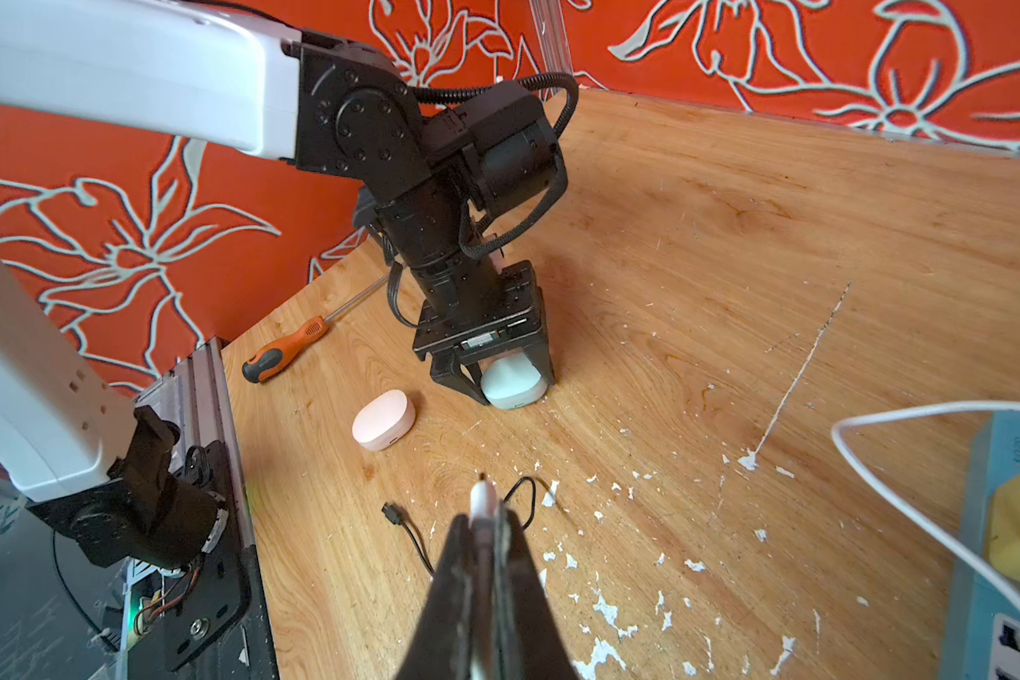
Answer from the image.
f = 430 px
How do the screwdriver at (x=285, y=351) and the blue power strip at (x=976, y=613) compare, which is closer to the camera?
The closer one is the blue power strip.
Not the length, the width: how wide is the pink case at (x=384, y=420) in cm?
I'd estimate 4.3 centimetres.
Give me the longest visible dimension of the pink case at (x=384, y=420). I need it in cm.
6.2 centimetres.
distance the screwdriver at (x=285, y=351) and the blue power strip at (x=976, y=613)
I need it in cm.
59.4 centimetres
